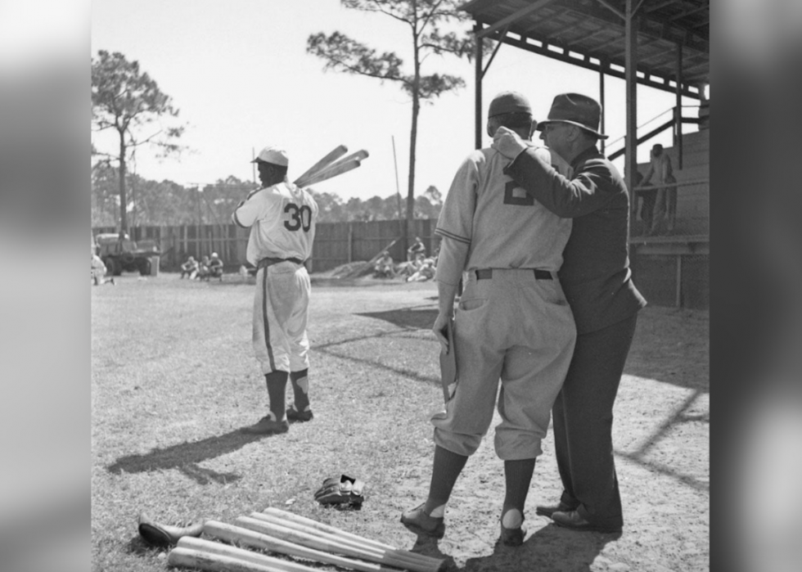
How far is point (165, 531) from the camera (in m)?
3.13
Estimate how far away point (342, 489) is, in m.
3.73
